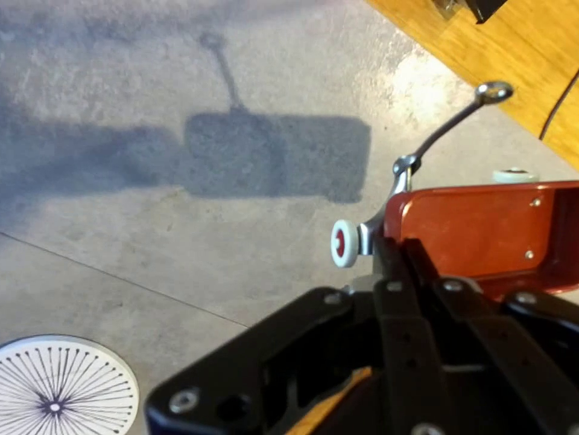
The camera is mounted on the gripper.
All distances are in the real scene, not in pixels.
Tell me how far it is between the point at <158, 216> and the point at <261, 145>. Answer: 7.8 cm
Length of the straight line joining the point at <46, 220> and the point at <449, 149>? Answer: 26.0 cm
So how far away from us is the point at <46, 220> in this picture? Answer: 27.2 cm
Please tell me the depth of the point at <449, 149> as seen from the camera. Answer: 30.1 cm
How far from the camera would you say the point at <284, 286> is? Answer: 31.4 cm
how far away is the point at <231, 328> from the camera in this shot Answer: 31.9 cm
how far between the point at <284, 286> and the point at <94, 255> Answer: 12.4 cm
